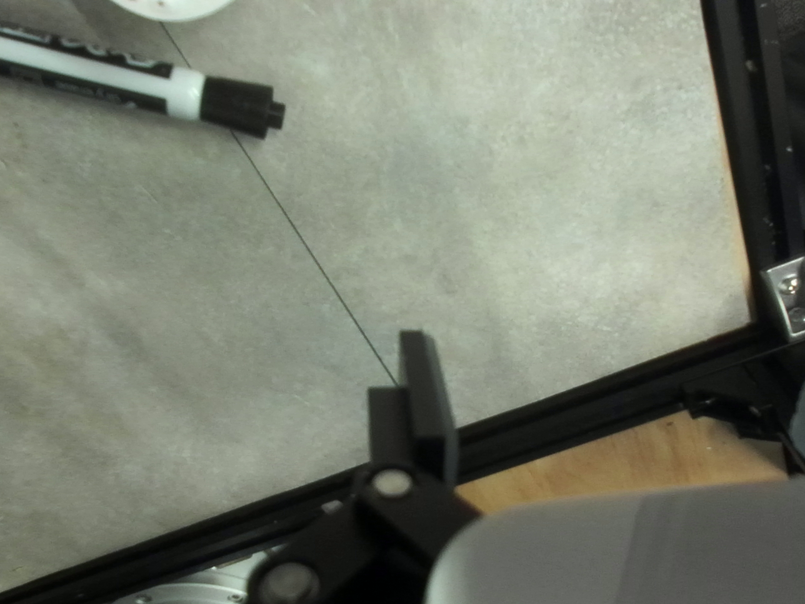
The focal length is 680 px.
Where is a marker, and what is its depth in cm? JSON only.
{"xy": [84, 70], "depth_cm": 20.8}
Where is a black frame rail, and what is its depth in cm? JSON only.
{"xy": [581, 413], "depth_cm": 30.7}
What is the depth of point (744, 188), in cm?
26.4
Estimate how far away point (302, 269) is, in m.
0.27
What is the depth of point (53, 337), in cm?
28.4
